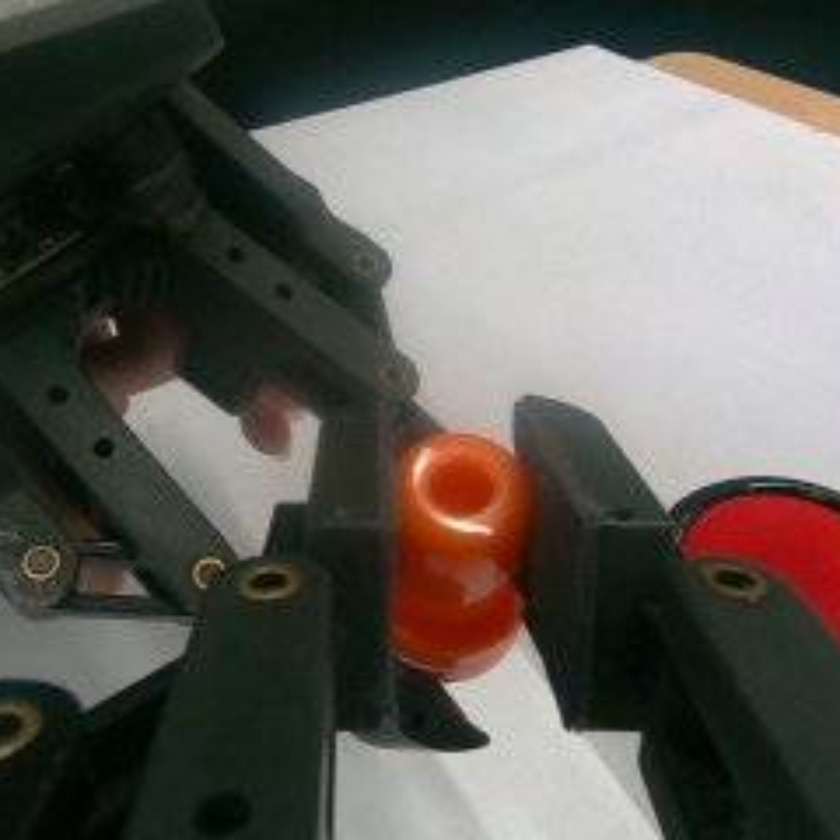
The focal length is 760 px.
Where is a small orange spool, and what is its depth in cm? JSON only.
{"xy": [463, 481], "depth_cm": 9.5}
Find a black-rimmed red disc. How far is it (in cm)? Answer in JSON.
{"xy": [782, 523], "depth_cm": 20.5}
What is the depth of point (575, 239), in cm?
35.0
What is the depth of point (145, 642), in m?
0.207
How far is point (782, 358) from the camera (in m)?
0.276
